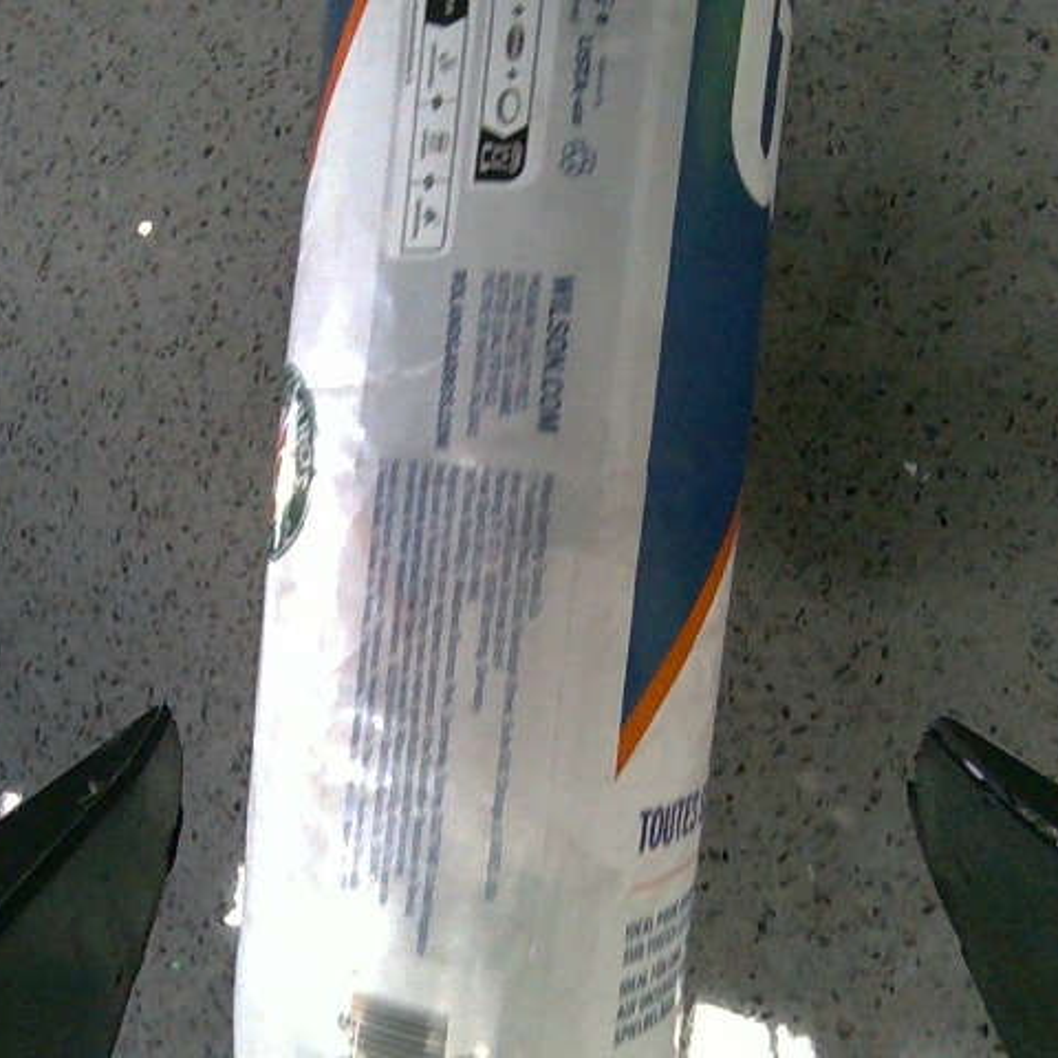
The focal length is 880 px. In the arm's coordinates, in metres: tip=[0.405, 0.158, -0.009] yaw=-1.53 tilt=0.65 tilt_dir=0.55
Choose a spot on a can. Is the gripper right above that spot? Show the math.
Can: at (503, 554)
Going straight down, the gripper lands at: (554, 718)
Gap right in the picture ≈ -0.006 m
Gap up in the picture ≈ 0.020 m
Picture right, in the arm's axes = (cos(yaw), sin(yaw)) = (cos(-1.53), sin(-1.53)) = (0.041, -0.999)
Picture up, in the arm's axes = (-sin(yaw), cos(yaw)) = (0.999, 0.041)
Move = gap right × picture right + gap up × picture up = -0.006 × (0.041, -0.999) + 0.020 × (0.999, 0.041) = (0.020, 0.007) m
Goal = tip + move = (0.405, 0.158) + (0.020, 0.007) = (0.425, 0.165) m
Distance to move = √(0.020² + 0.007²) = 0.021 m
Lined up (within 0.02 m)? 0.021 ≥ 0.02, so no
